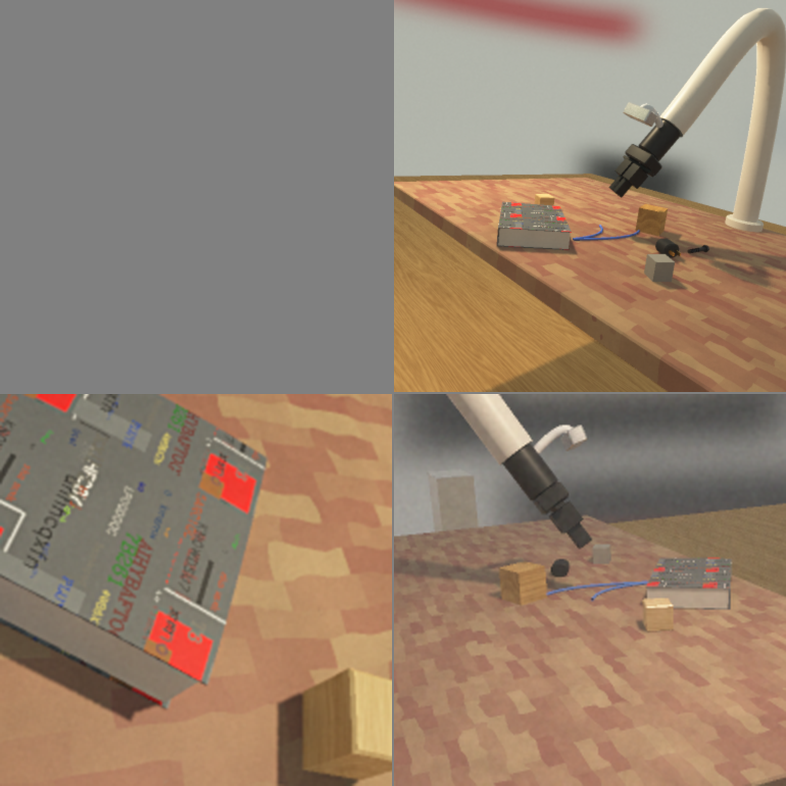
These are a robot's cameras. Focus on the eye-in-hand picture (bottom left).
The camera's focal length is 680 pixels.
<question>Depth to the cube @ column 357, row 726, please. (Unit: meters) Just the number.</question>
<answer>0.259</answer>
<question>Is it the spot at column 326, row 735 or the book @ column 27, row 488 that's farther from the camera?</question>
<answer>spot at column 326, row 735</answer>
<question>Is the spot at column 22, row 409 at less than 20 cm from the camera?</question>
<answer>No.</answer>
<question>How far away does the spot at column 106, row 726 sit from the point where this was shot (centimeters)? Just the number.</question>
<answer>24.4</answer>
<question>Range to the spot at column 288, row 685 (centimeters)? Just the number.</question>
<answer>29.5</answer>
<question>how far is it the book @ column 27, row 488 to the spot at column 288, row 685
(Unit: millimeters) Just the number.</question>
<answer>141</answer>
